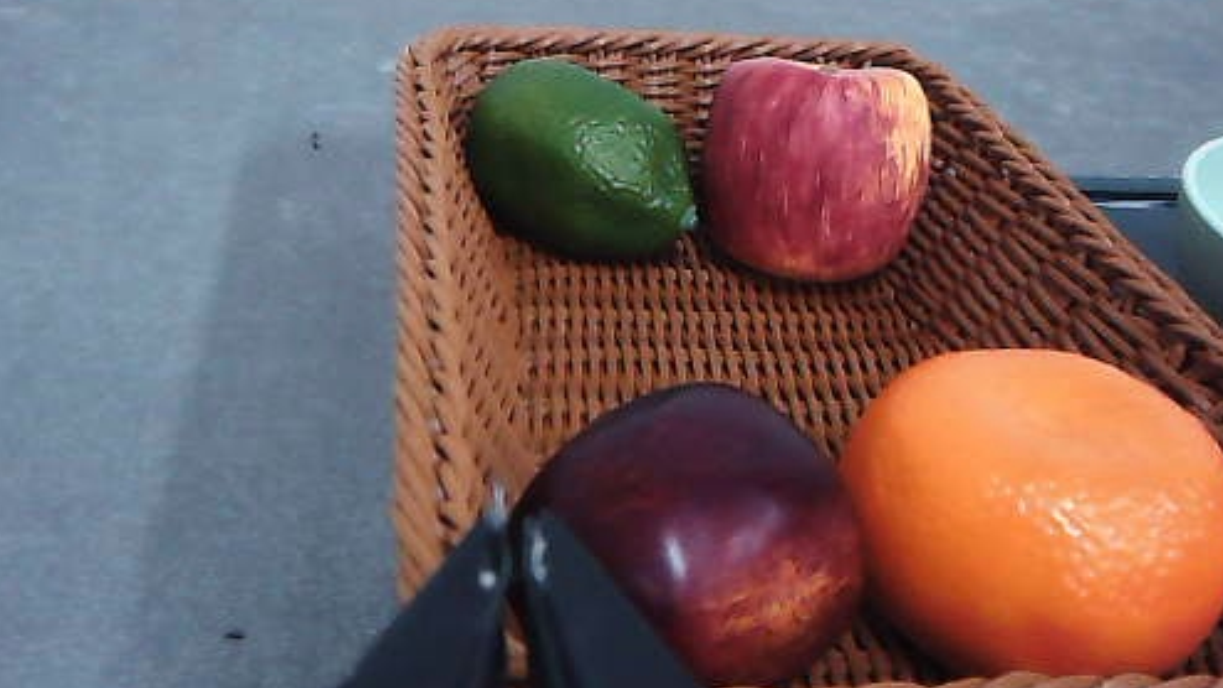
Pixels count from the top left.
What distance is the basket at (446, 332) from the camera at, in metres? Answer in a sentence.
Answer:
Measured from the camera, the basket at (446, 332) is 0.245 metres away.
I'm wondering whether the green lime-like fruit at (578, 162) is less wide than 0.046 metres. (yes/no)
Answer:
no
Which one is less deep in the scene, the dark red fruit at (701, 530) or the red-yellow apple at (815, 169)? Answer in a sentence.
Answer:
Looking at the dark red fruit at (701, 530) and the red-yellow apple at (815, 169), the camera sits closer to the dark red fruit.
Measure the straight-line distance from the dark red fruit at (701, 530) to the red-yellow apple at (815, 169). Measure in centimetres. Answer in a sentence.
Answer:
From the dark red fruit at (701, 530) to the red-yellow apple at (815, 169) it is 16.5 centimetres.
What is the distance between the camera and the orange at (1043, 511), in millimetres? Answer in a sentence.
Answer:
The distance between the lens and the orange at (1043, 511) is 210 millimetres.
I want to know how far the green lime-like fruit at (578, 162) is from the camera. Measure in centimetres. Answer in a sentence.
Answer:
The green lime-like fruit at (578, 162) is at a depth of 34.9 centimetres.
